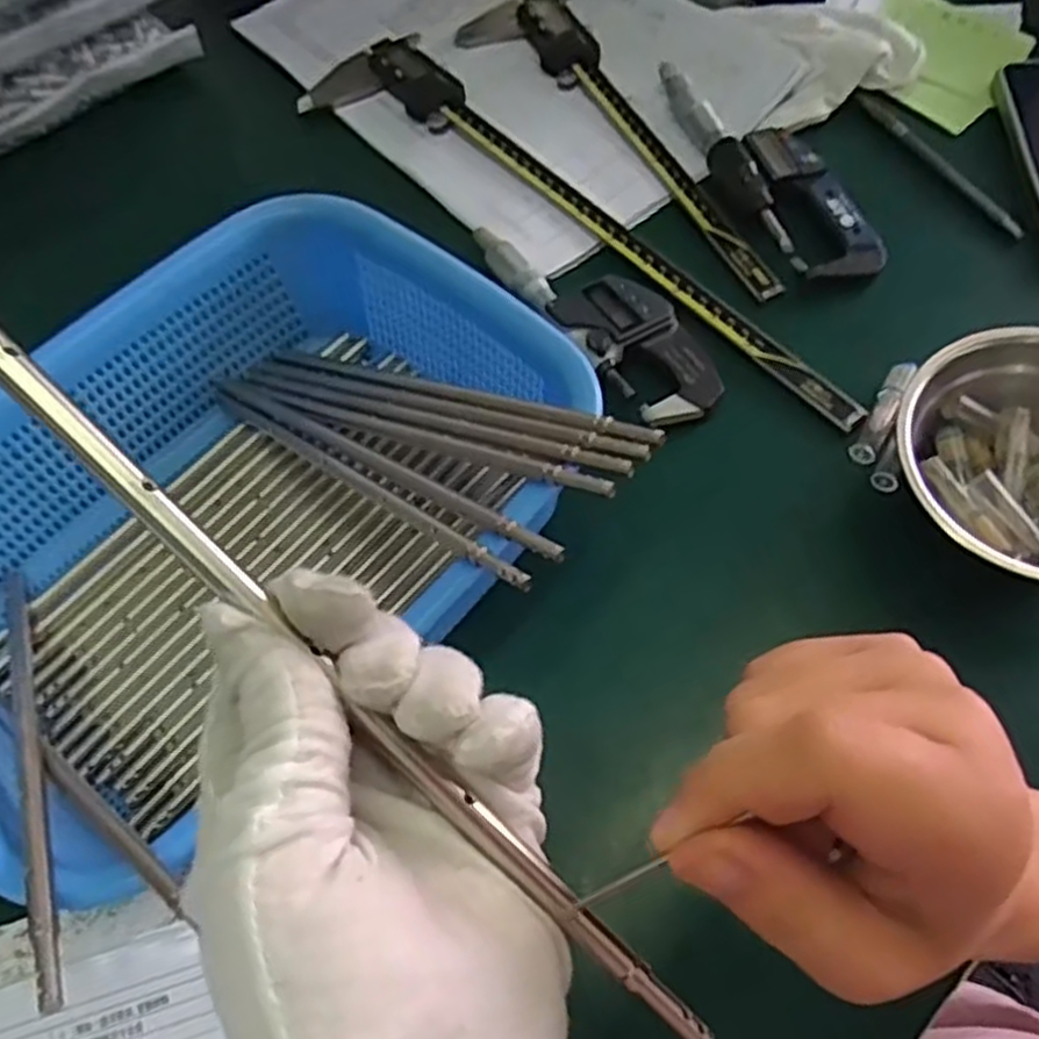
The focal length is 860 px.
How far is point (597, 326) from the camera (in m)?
0.433
